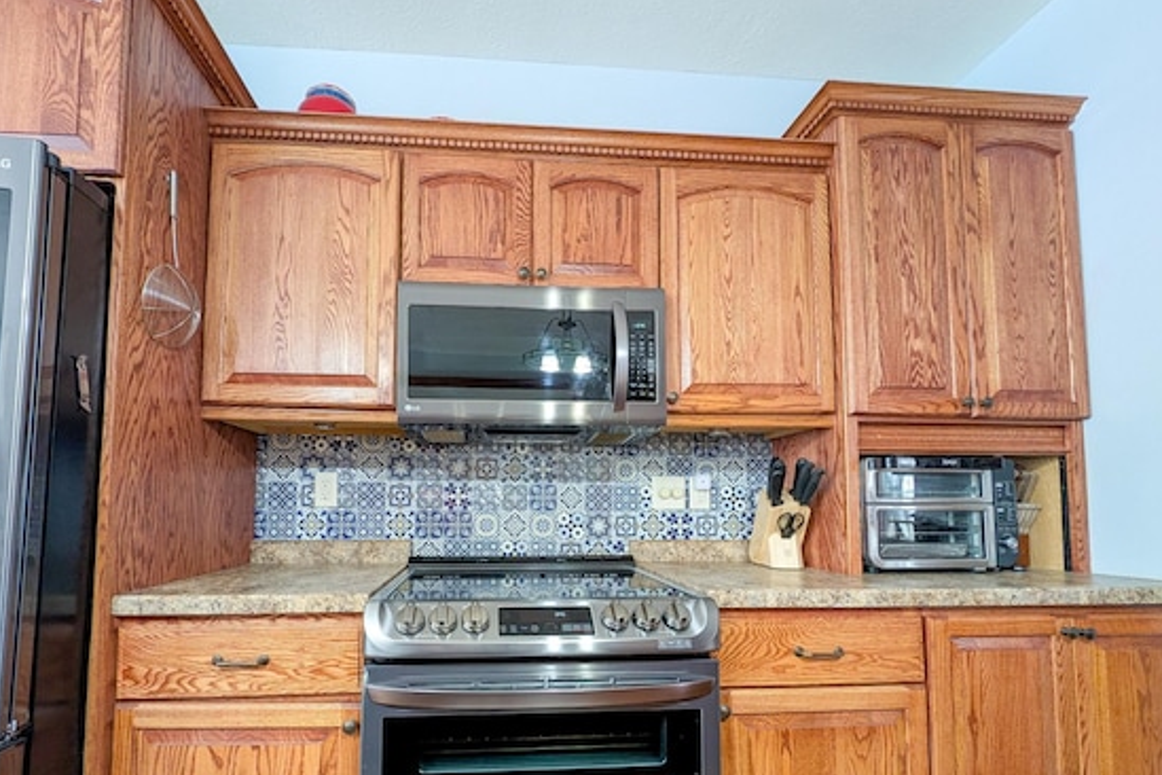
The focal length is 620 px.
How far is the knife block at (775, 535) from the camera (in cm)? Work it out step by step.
Endpoints: (787, 491), (787, 570)
True size ≈ 23.9 cm
Size in the image = 570 - 491 = 79 px
Distance from the camera = focal length · true size / size in the image = 620 · 23.9 / 79 = 187.6 cm
